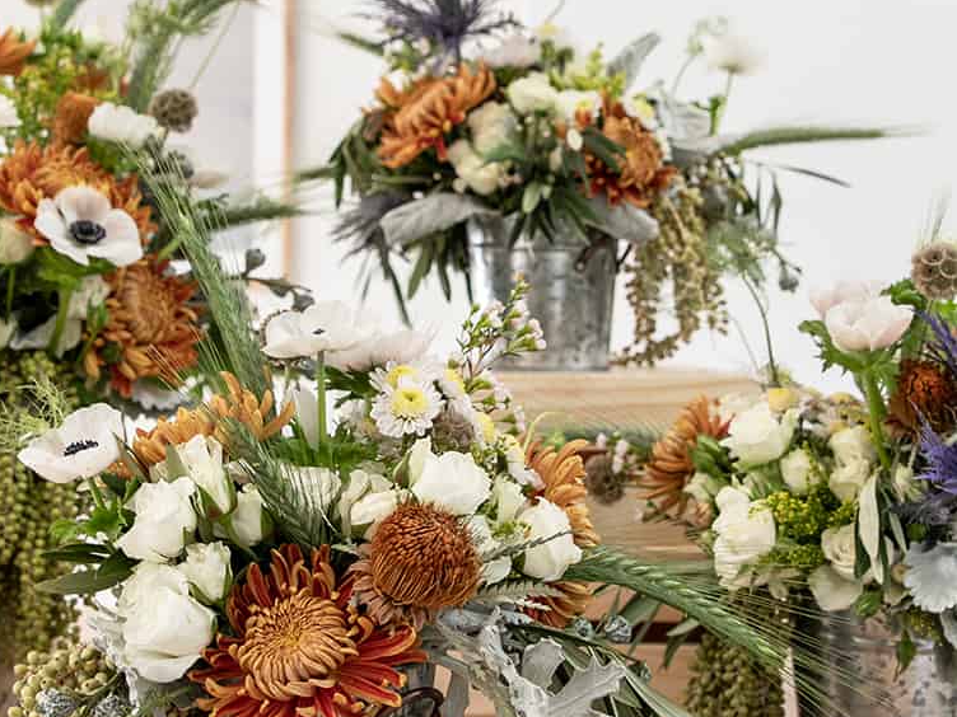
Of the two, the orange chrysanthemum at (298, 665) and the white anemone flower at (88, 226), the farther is the white anemone flower.
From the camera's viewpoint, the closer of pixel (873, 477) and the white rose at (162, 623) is the white rose at (162, 623).
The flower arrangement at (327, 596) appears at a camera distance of 1.40 m.
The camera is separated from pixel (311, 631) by 1.37 m.
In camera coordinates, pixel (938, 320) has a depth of 1.57 m.
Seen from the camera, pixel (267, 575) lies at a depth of 1.43 m.
